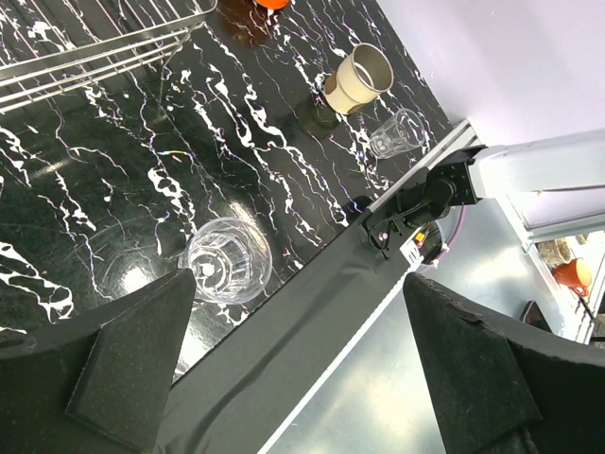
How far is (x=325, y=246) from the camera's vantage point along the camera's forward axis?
519 mm

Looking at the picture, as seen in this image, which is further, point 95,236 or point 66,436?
point 95,236

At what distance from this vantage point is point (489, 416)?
0.08 metres

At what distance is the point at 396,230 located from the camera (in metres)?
0.59

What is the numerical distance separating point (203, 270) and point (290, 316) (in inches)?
4.86

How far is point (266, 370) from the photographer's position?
0.43 metres

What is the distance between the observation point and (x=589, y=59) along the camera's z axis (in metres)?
0.60

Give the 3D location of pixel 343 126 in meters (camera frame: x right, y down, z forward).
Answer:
(0.064, -0.167, 0.591)

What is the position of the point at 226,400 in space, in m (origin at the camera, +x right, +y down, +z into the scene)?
(-0.085, 0.186, 0.401)

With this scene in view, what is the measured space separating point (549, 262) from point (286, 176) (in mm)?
669

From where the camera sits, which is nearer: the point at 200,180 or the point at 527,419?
the point at 527,419

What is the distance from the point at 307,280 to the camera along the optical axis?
0.49 meters

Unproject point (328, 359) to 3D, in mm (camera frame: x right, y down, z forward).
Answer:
(32, 168, 478)

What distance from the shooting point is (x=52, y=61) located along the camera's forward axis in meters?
0.29

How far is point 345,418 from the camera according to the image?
0.47 meters

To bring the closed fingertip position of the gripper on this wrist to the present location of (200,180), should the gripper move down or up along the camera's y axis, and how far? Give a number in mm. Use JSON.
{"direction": "up", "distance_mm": 80}

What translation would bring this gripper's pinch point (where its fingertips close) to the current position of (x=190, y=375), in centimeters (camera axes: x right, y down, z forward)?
(-11.8, 13.5, 23.9)

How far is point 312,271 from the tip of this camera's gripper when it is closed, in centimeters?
34.9

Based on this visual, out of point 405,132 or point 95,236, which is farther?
point 405,132

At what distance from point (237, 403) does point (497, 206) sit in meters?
0.65

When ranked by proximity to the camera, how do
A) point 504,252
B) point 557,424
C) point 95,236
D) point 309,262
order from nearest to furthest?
point 557,424
point 95,236
point 309,262
point 504,252

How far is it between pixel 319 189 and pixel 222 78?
0.662ft

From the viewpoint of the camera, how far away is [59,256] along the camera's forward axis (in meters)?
0.35

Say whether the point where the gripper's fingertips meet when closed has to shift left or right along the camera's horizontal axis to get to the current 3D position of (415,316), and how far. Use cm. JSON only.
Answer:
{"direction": "right", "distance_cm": 4.3}

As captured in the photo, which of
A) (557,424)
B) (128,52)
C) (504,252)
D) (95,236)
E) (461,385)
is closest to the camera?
(557,424)

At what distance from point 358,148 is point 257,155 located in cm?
18.5

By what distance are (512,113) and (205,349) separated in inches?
27.95
